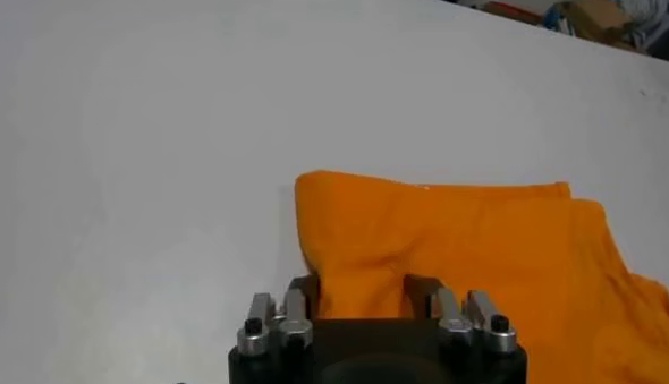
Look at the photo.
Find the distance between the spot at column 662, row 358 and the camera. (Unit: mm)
240 millimetres
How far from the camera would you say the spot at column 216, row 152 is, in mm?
267 millimetres
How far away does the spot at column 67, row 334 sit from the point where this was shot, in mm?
176 millimetres
